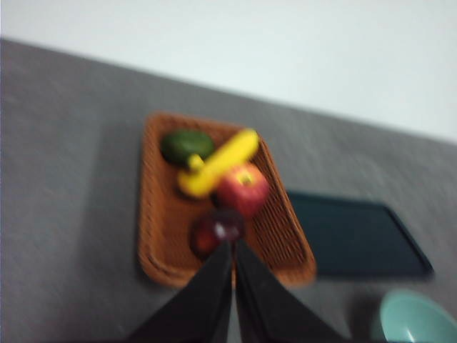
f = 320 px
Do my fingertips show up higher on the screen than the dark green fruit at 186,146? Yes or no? No.
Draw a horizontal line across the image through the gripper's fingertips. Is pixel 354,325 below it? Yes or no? Yes.
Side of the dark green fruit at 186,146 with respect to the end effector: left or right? Left.
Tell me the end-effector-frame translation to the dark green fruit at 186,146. Left 70 millimetres / down 60 millimetres / forward 350 millimetres.
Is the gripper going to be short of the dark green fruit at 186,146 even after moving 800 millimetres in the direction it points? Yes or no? No.
